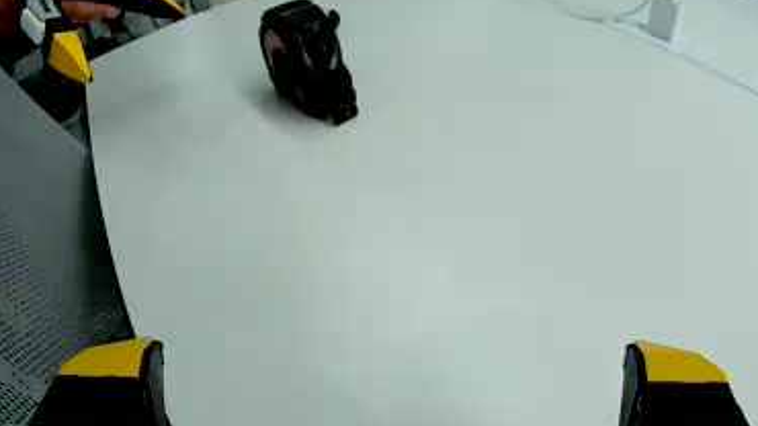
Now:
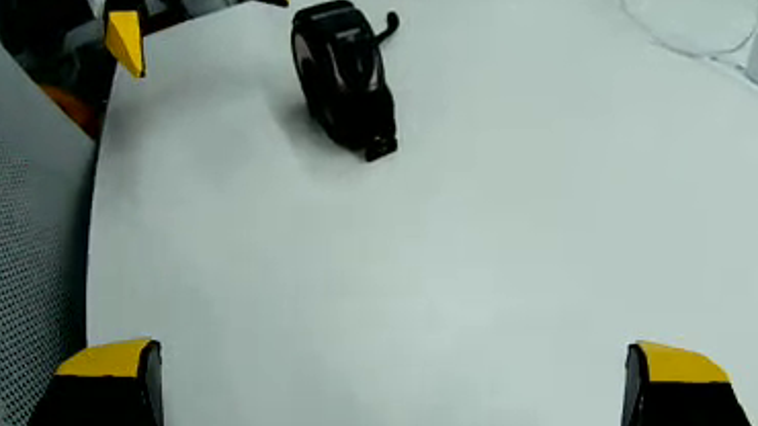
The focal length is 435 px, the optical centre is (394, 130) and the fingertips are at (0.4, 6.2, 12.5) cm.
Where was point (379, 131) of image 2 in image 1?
[342, 100]
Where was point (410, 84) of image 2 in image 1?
[358, 68]
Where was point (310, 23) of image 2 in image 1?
[279, 19]
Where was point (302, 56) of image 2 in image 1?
[272, 47]
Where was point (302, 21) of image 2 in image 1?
[271, 18]
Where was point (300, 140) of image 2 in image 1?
[272, 116]
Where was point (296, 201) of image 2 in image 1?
[273, 168]
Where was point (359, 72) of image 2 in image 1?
[324, 53]
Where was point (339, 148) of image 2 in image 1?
[309, 118]
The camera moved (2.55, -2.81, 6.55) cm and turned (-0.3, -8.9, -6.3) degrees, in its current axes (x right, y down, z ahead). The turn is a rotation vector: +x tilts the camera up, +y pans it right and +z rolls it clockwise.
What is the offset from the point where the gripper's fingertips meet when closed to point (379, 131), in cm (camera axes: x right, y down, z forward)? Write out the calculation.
Same point in image 1: (342, 100)
Lens distortion: small
Without the rotation = (342, 100) rotated by (0.3, 8.9, 6.3) degrees = (413, 96)
Shift in y = 96 - 131 = -35 px
Pixels from centre = 96 - 130 = -34 px
Depth = (focal length * move down - pixels from centre * move ahead) / shift = (435 * (-2.81) - (-34) * 6.55) / (-35) = (-1222.35 - (-222.7)) / (-35) = -999.65 / (-35) = 28.6 cm
Right of the camera = (x - centre x) * depth / focal length = (379 - 394) * 28.6 / 435 = -1.0 cm
Down from the camera = (y - centre y) * depth / focal length = (131 - 130) * 28.6 / 435 = 0.1 cm
Offset = (right, down, depth) - fingertips = (-1.0, 0.1, 28.6) - (0.4, 6.2, 12.5) = (-1.4, -6.1, 16.1) cm
Between the fingers? no
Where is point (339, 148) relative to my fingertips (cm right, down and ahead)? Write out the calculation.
Same point in image 1: (309, 118)
Lens distortion: small
Without the rotation = (309, 118) rotated by (0.3, 8.9, 6.3) degrees = (379, 111)
Shift in x = 379 - 339 = 40 px
Pixels from centre = 379 - 394 = -15 px
Depth = (focal length * move right - pixels from centre * move ahead) / shift = (435 * 2.55 - (-15) * 6.55) / 40 = (1109.25 - (-98.25)) / 40 = 1207.5 / 40 = 30.2 cm
Right of the camera = (x - centre x) * depth / focal length = (339 - 394) * 30.2 / 435 = -3.8 cm
Down from the camera = (y - centre y) * depth / focal length = (148 - 130) * 30.2 / 435 = 1.2 cm
Offset = (right, down, depth) - fingertips = (-3.8, 1.2, 30.2) - (0.4, 6.2, 12.5) = (-4.2, -5.0, 17.7) cm
Between the fingers? no
